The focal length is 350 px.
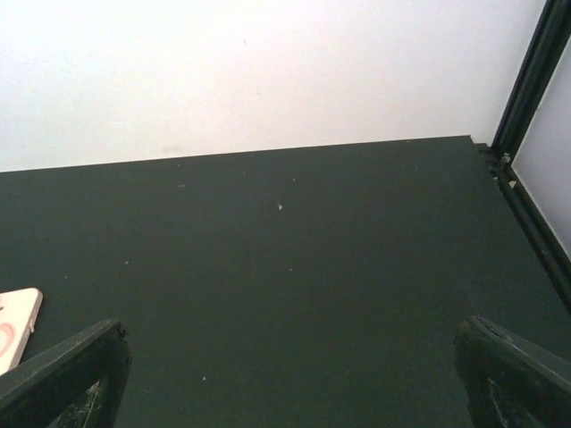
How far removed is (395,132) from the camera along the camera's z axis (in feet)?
1.893

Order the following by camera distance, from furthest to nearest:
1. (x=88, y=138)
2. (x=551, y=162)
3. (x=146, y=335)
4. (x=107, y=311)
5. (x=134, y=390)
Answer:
(x=88, y=138) > (x=551, y=162) > (x=107, y=311) > (x=146, y=335) > (x=134, y=390)

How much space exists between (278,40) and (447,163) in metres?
0.307

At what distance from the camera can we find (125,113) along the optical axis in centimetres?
57.4

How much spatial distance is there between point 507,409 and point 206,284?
391 millimetres

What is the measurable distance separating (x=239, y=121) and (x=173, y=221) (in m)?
0.194

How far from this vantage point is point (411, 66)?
49.8 cm

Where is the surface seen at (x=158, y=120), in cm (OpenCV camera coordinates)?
(-21.2, -15.7, 58.1)

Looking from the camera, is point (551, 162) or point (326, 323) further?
point (551, 162)

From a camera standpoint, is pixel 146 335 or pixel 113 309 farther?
pixel 113 309

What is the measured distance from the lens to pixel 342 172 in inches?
21.59

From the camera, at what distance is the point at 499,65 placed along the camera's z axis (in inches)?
19.22

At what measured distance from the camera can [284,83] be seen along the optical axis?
526mm

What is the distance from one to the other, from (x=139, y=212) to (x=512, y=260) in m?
0.515

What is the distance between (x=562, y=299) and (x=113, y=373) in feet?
1.502

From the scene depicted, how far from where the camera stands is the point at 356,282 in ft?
1.353

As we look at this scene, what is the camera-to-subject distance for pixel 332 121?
1.862 feet

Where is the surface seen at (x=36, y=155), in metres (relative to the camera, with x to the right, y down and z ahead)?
(-0.470, -0.110, 0.648)

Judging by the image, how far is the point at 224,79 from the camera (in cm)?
52.4

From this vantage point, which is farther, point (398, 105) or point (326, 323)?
point (398, 105)

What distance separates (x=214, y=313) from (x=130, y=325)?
10.2 centimetres

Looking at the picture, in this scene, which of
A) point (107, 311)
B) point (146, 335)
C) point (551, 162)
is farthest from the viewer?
point (551, 162)

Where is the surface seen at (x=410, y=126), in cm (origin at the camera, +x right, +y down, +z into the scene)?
(20.2, -14.2, 56.7)
